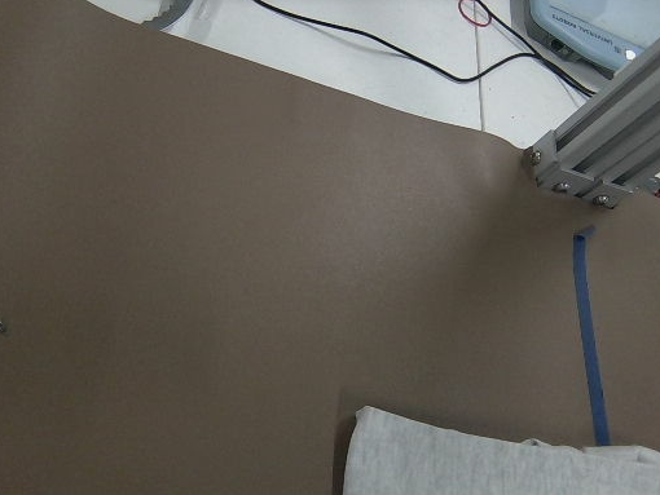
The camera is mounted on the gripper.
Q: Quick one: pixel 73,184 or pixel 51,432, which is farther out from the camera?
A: Pixel 73,184
